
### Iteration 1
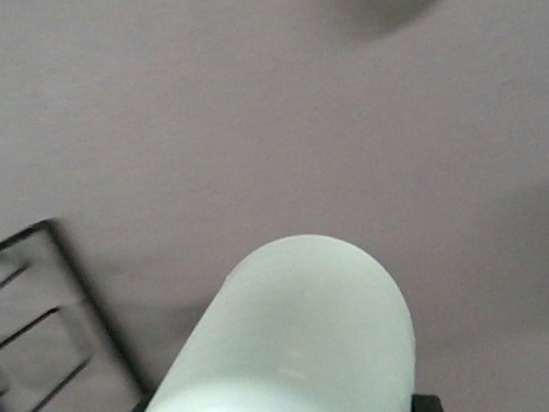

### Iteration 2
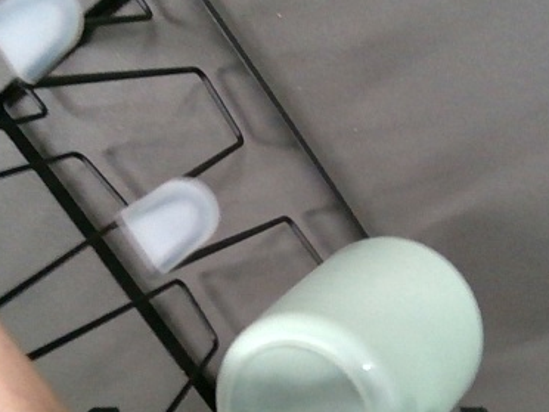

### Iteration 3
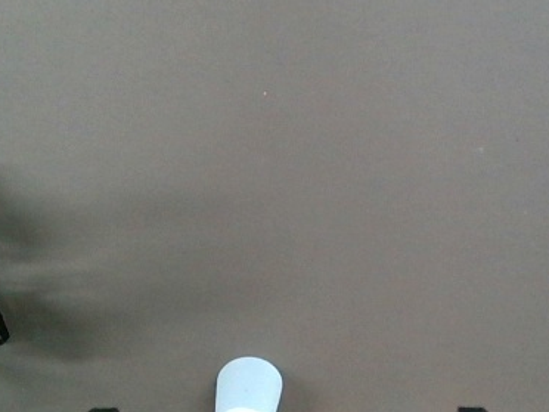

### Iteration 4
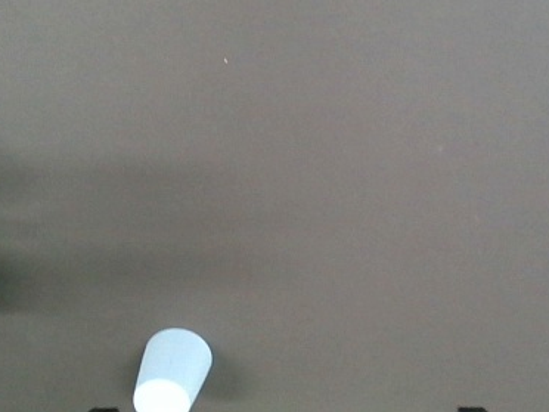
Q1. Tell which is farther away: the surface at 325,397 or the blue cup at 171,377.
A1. I'd go with the surface at 325,397.

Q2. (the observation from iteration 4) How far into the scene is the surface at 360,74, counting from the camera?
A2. It's roughly 54.0 centimeters from the lens.

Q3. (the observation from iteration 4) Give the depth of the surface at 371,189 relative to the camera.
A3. It's 57.8 centimeters away.

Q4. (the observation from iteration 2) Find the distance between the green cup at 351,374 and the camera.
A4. About 14.6 centimeters from the camera.

